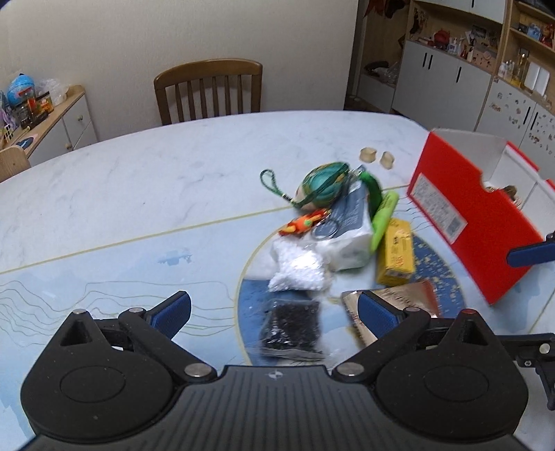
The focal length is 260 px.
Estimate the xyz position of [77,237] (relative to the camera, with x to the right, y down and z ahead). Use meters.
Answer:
(-0.249, 0.011, 0.256)

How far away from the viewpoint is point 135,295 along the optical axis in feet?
0.701

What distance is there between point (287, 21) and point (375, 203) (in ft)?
3.567

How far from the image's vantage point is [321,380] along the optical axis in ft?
0.181

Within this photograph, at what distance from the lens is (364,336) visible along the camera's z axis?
0.646ft

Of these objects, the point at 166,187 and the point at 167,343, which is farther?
the point at 166,187

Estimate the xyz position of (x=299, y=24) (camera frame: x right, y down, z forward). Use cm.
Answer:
(11.1, -92.4, 89.6)

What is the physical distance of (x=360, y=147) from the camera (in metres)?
0.432

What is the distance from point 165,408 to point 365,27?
3.384 meters

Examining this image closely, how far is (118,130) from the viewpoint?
95.6cm

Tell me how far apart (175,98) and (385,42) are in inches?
97.94

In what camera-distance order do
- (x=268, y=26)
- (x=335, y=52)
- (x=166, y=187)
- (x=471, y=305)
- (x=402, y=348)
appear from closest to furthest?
(x=402, y=348) → (x=471, y=305) → (x=166, y=187) → (x=268, y=26) → (x=335, y=52)

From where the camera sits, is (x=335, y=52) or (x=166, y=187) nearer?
(x=166, y=187)

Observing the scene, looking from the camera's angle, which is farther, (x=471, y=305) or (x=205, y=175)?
(x=205, y=175)

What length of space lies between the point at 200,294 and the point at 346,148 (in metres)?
0.342

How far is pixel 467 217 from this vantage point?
24.1cm

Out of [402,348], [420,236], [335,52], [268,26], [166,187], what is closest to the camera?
[402,348]

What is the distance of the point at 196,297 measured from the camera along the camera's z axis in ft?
0.724

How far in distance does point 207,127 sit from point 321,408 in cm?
49.4

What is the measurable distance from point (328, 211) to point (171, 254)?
166 mm

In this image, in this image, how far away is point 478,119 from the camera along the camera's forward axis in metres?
1.406

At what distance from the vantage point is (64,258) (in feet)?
0.758

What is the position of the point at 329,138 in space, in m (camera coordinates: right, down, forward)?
(0.100, -0.164, 0.444)
